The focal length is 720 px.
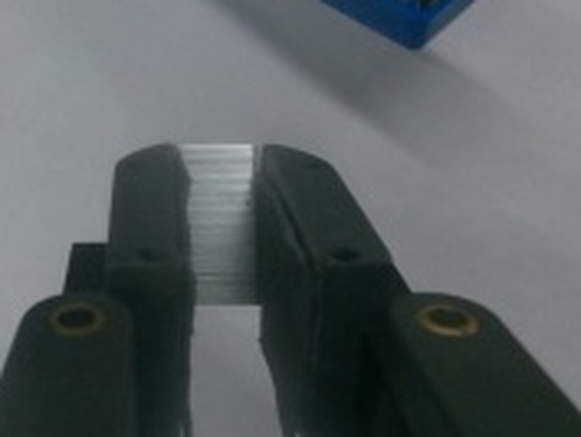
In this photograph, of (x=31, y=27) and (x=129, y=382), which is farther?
(x=31, y=27)

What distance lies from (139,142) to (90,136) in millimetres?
13

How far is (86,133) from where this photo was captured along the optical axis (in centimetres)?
17.2

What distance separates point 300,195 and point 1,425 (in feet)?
0.146

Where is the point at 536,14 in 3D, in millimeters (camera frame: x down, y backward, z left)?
(-51, -190, -60)

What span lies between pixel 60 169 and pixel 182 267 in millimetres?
106

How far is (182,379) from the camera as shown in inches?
2.96

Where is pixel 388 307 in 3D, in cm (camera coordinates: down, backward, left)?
(0.9, -7.7, -0.9)

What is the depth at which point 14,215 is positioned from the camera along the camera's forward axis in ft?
0.534

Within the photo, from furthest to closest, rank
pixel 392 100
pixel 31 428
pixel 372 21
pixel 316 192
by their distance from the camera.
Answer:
pixel 392 100 → pixel 372 21 → pixel 316 192 → pixel 31 428

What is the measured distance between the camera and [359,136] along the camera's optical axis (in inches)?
6.86

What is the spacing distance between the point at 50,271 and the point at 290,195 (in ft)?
0.297

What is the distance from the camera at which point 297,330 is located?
8.1 centimetres

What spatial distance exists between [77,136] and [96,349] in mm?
117

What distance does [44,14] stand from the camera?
18.5 centimetres

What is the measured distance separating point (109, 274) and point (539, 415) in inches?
1.61

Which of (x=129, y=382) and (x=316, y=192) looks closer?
(x=129, y=382)

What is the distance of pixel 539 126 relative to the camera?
17.7 centimetres

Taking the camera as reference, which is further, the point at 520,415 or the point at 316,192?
the point at 316,192

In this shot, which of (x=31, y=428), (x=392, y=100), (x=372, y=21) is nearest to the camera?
(x=31, y=428)

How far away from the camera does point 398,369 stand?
0.071 meters

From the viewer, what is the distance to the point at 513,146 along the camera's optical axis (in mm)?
175

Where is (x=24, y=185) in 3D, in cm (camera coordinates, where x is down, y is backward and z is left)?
(-0.8, -16.6, 6.5)
